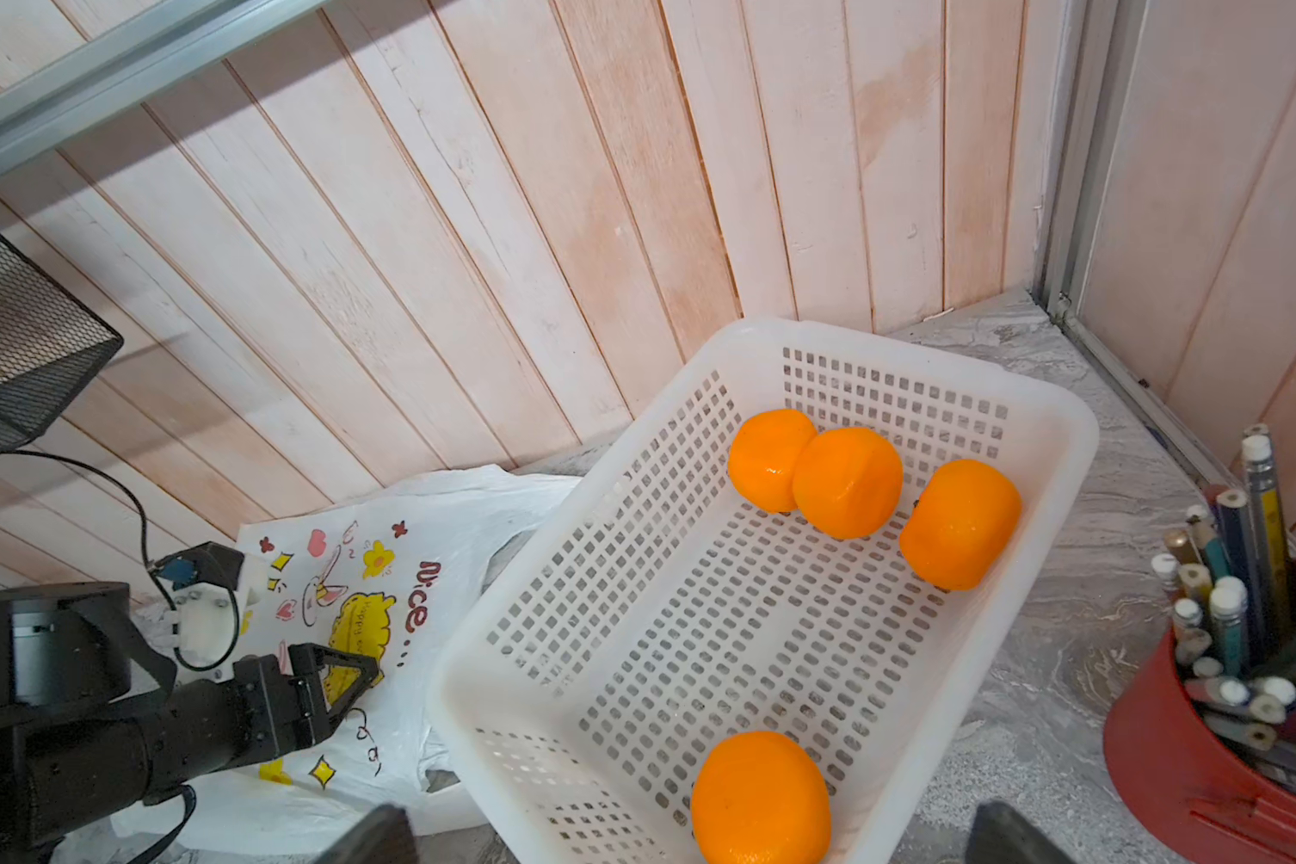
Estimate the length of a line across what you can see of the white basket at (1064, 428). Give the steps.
True span ≈ 26.9 cm
Edge pixels: (534, 533), (947, 751)
Apparent span = sqrt((947 - 534)^2 + (751 - 533)^2) = 467 px
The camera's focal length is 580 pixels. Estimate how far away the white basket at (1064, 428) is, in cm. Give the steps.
Depth = focal length * true span / apparent span = 580 * 26.9 / 467 = 33.4 cm
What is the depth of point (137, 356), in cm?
51.1
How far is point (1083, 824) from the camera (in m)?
0.30
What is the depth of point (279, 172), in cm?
43.1
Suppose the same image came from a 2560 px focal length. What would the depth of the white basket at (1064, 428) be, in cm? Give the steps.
Depth = focal length * true span / apparent span = 2560 * 26.9 / 467 = 147.5 cm
